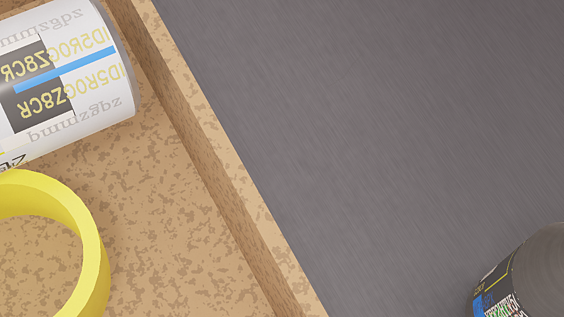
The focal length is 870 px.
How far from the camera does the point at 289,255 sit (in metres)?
0.401

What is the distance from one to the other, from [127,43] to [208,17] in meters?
0.052

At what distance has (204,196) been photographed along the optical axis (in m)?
0.485

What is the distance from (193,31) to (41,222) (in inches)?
5.74

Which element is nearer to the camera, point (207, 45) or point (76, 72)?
point (76, 72)

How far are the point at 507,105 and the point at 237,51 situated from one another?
0.543 feet

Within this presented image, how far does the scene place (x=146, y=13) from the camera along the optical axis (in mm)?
443

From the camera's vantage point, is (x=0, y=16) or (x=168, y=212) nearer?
(x=168, y=212)

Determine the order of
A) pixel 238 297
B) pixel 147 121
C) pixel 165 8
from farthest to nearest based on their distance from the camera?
pixel 165 8, pixel 147 121, pixel 238 297

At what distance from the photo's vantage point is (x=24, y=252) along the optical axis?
0.465 metres

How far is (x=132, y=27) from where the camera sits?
0.478 m

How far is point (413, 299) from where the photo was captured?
1.558 ft

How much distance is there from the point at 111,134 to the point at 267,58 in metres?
0.104

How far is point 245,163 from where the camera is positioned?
49.7 centimetres

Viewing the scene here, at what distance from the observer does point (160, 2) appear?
0.532 m

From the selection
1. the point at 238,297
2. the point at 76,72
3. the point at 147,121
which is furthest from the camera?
the point at 147,121

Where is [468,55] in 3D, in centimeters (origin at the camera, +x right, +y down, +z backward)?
(11.4, -6.3, -53.6)

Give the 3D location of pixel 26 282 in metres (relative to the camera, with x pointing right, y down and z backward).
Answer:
(-0.134, 0.065, -0.459)

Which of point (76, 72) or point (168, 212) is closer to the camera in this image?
point (76, 72)

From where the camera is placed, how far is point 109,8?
0.522 meters

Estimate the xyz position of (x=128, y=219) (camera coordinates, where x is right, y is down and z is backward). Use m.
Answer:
(-0.084, 0.033, -0.476)

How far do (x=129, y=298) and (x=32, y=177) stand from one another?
83 millimetres

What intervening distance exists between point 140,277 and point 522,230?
8.47 inches
